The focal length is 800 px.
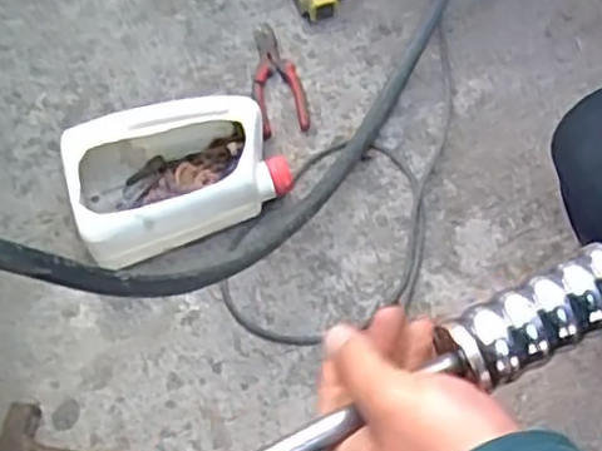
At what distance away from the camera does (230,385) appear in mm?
851

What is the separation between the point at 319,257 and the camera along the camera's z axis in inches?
35.87

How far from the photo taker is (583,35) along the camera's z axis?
3.368 ft

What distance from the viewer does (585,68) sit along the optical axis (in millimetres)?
999

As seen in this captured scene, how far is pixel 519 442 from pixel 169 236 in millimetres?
618

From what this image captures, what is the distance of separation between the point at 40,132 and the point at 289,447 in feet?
2.507

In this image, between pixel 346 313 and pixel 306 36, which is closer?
pixel 346 313

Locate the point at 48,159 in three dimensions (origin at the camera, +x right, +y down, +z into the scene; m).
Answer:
(-0.306, -0.081, 1.007)

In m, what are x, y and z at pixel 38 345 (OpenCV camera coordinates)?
(-0.278, 0.126, 0.892)

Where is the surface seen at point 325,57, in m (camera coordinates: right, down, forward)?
(0.032, -0.220, 1.040)

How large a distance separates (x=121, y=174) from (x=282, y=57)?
253 millimetres

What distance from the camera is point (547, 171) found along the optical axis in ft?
3.056

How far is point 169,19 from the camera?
3.594 feet

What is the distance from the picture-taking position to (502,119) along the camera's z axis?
3.208 feet

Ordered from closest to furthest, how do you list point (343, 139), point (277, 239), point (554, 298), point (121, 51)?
point (554, 298) < point (277, 239) < point (343, 139) < point (121, 51)

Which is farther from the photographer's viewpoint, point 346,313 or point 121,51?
point 121,51

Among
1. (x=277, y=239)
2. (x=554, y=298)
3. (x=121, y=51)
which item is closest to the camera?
(x=554, y=298)

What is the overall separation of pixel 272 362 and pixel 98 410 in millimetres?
183

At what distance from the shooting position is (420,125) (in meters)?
0.971

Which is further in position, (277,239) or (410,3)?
(410,3)

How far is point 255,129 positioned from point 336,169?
10.2cm

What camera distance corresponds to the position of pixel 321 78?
102.2 cm

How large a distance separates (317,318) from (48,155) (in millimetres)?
399
